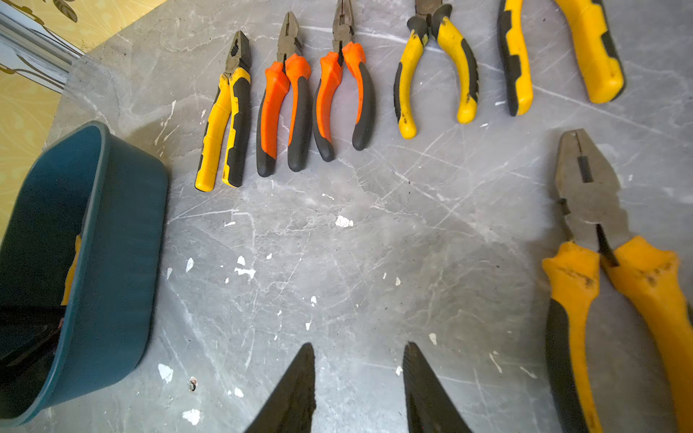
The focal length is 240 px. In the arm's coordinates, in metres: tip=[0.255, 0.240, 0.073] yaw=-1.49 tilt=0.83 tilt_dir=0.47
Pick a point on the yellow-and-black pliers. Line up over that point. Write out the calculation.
Yellow-and-black pliers: at (232, 101)
Spot straight below the gripper: (396, 333)
Error right in the picture ≈ -0.156 m
Error up in the picture ≈ 0.198 m
Picture right, in the arm's axes = (cos(yaw), sin(yaw)) = (cos(-1.49), sin(-1.49)) = (0.081, -0.997)
Picture up, in the arm's axes = (-sin(yaw), cos(yaw)) = (0.997, 0.081)
Move = error right · picture right + error up · picture up = -0.156 · (0.081, -0.997) + 0.198 · (0.997, 0.081) = (0.185, 0.172) m
Goal = tip + move = (0.255, 0.240) + (0.185, 0.172) = (0.440, 0.412) m
Distance to move = √(0.185² + 0.172²) = 0.253 m
Already lined up (within 0.02 m)? 0.253 ≥ 0.02, so no
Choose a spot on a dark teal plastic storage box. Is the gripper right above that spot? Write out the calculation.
Dark teal plastic storage box: at (68, 179)
Spot straight below the gripper: (396, 333)
Error right in the picture ≈ -0.350 m
Error up in the picture ≈ 0.135 m
Picture right, in the arm's axes = (cos(yaw), sin(yaw)) = (cos(-1.49), sin(-1.49)) = (0.081, -0.997)
Picture up, in the arm's axes = (-sin(yaw), cos(yaw)) = (0.997, 0.081)
Move = error right · picture right + error up · picture up = -0.350 · (0.081, -0.997) + 0.135 · (0.997, 0.081) = (0.106, 0.360) m
Goal = tip + move = (0.255, 0.240) + (0.106, 0.360) = (0.361, 0.600) m
Distance to move = √(0.106² + 0.360²) = 0.375 m
Lined up (within 0.02 m)? 0.375 ≥ 0.02, so no
